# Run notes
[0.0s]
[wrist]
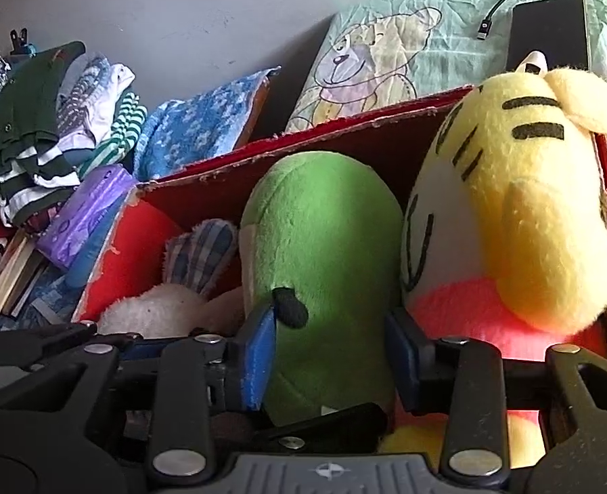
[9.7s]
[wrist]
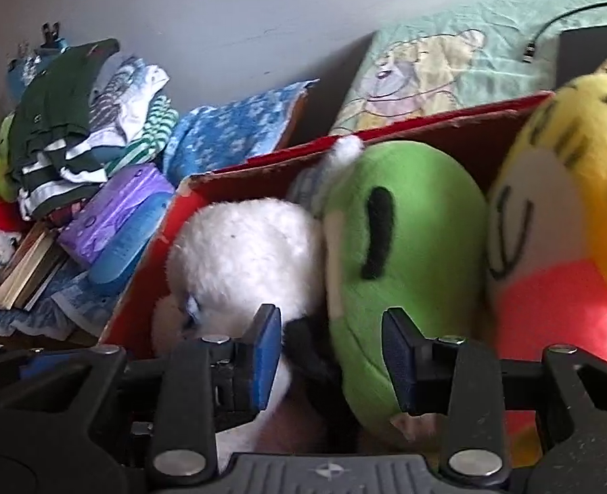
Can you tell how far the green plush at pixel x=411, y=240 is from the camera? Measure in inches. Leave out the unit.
7.5
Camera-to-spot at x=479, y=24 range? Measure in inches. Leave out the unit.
21.1
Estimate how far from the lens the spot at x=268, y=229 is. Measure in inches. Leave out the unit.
8.4
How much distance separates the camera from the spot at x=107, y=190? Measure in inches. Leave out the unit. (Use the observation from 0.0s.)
24.7
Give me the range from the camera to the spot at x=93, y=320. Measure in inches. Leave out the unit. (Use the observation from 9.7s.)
21.6
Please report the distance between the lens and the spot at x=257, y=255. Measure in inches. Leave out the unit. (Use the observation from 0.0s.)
8.1
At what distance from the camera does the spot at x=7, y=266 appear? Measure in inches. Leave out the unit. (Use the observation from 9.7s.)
33.2
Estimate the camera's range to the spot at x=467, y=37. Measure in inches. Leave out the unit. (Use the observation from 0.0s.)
17.9
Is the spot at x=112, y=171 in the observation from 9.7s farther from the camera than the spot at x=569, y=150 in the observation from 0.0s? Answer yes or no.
yes
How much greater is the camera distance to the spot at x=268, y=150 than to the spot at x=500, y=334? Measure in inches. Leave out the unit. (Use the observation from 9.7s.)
17.3
